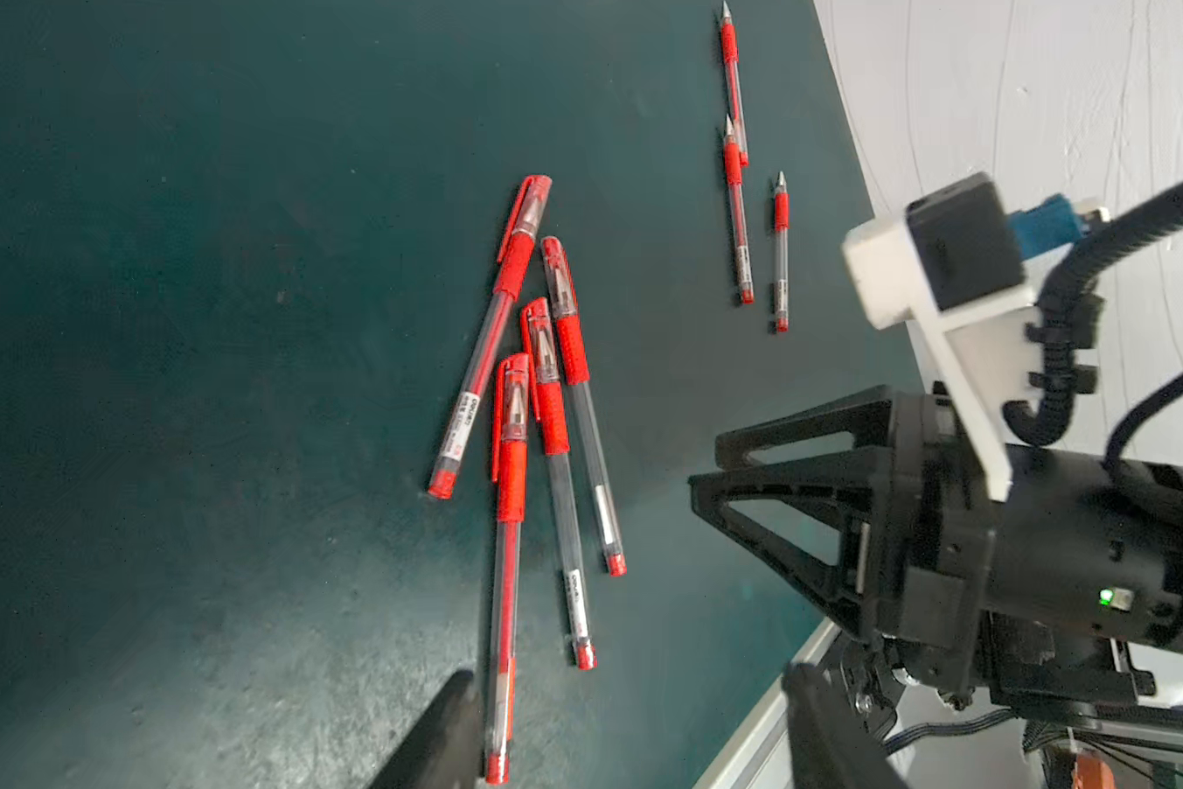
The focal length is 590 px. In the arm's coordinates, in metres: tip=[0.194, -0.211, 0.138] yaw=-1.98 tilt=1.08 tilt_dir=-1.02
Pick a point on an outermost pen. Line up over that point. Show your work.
Outermost pen: pixel (562, 296)
Going straight down, the gripper lands at: (328, 653)
Offset right in the picture ~ 0.076 m
Offset up in the picture ~ 0.134 m
Picture right, in the arm's axes = (cos(yaw), sin(yaw)) = (cos(-1.98), sin(-1.98)) = (-0.398, -0.917)
Picture up, in the arm's axes = (-sin(yaw), cos(yaw)) = (0.917, -0.398)
Move = offset right * picture right + offset up * picture up = 0.076 * (-0.398, -0.917) + 0.134 * (0.917, -0.398) = (0.093, -0.123) m
Goal = tip + move = (0.194, -0.211) + (0.093, -0.123) = (0.287, -0.334) m
Length of the move = sqrt(0.093**2 + (-0.123)**2) = 0.154 m
Lined up before moving (within 0.02 m)? 0.154 >= 0.02, so no
